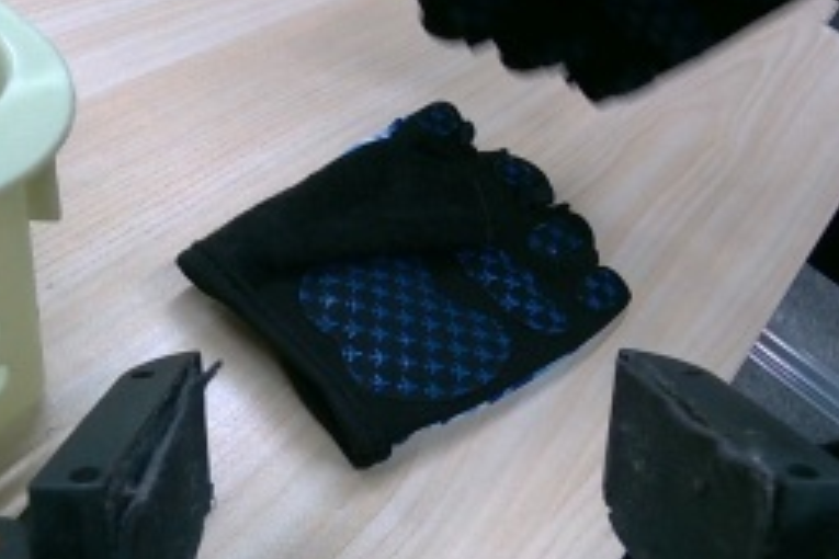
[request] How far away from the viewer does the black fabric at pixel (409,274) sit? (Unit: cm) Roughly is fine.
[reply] Approx. 19 cm.
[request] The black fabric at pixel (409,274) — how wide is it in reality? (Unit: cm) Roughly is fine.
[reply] Approx. 8 cm.
